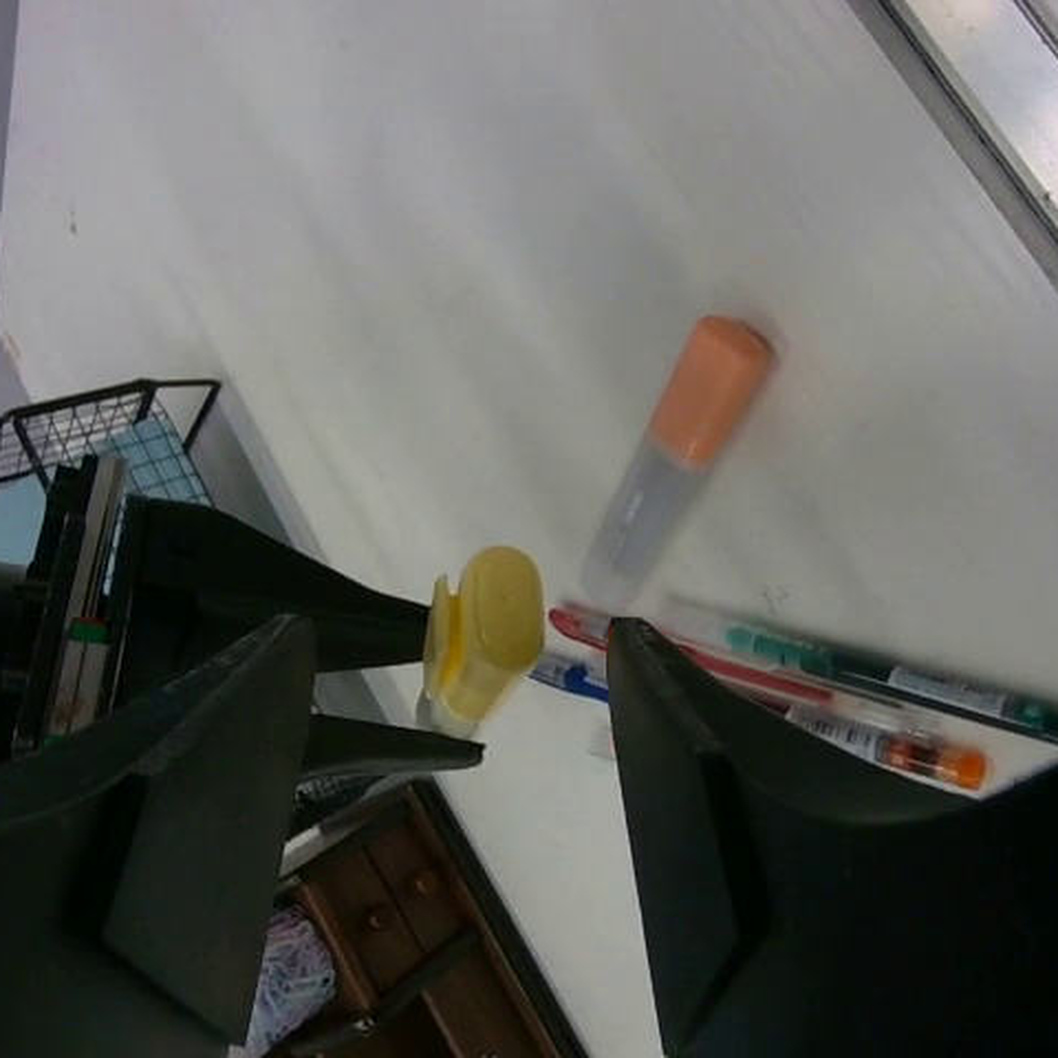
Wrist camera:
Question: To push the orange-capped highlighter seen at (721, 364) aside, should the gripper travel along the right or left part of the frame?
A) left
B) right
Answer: B

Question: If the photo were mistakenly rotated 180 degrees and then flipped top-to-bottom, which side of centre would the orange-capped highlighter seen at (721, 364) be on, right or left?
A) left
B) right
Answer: A

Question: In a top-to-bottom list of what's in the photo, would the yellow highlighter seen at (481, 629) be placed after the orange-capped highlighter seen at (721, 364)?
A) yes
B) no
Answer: A

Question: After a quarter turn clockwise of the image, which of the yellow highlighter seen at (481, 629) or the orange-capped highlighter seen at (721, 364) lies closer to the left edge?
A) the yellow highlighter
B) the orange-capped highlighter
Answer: A

